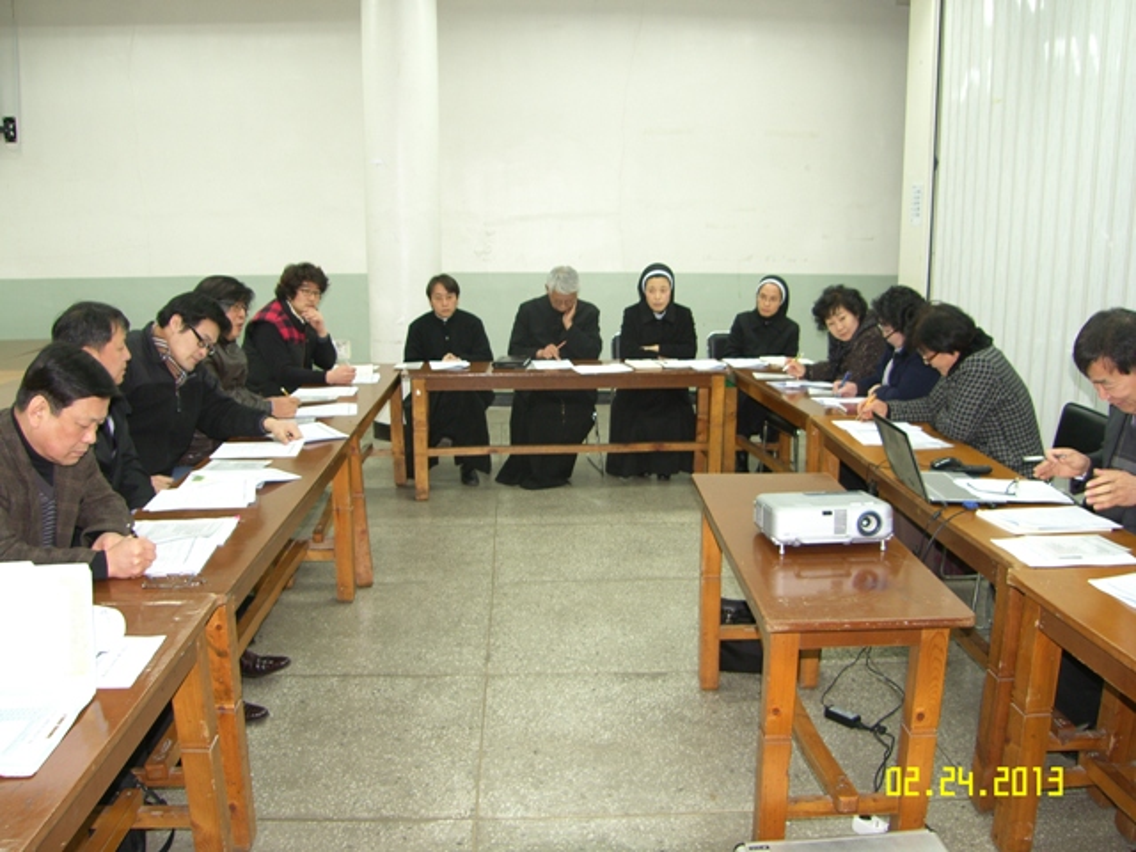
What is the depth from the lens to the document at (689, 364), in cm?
539.0
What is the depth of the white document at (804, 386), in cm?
475.8
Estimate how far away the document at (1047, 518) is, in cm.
261.6
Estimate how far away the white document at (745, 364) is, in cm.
553.3
